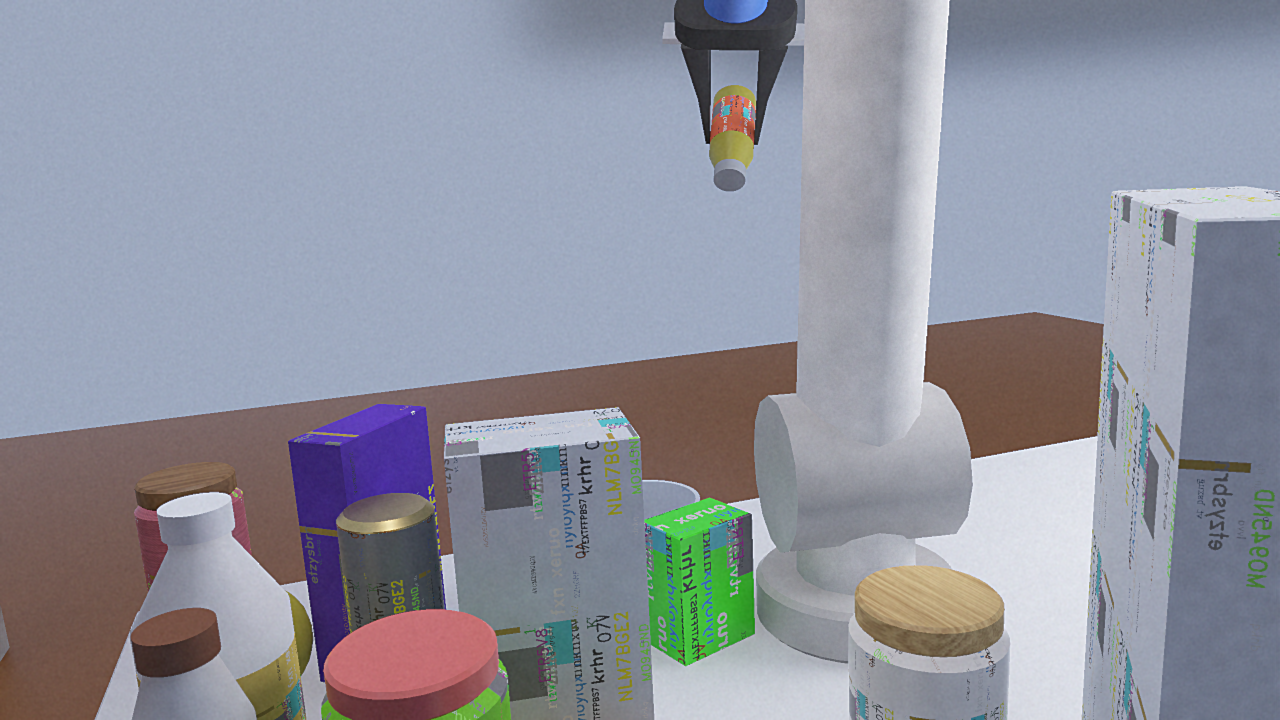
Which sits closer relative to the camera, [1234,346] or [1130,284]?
[1234,346]

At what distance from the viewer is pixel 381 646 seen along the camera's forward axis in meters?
0.398

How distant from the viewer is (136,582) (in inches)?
103.36

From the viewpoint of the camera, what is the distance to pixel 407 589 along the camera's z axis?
49.4cm

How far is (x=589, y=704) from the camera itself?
0.503 m

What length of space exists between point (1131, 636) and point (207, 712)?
0.352 metres

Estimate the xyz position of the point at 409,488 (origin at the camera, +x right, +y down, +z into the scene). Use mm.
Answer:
(-153, 85, 603)

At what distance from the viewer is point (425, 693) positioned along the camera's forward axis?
0.363m

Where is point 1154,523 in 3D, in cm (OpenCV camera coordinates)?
(17.3, 5.5, 30.6)

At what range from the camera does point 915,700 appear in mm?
423

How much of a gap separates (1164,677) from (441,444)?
3690mm

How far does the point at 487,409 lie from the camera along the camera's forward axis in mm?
4363

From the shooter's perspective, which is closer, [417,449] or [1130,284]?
[1130,284]

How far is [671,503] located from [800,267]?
0.700 ft

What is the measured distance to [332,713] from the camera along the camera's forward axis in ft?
1.242

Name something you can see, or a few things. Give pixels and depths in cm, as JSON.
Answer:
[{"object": "jar", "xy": [927, 647], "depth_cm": 41.9}, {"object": "bottle", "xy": [732, 136], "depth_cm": 85.8}]

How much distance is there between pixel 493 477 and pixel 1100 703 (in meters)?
0.308

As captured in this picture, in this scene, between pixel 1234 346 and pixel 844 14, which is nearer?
pixel 1234 346
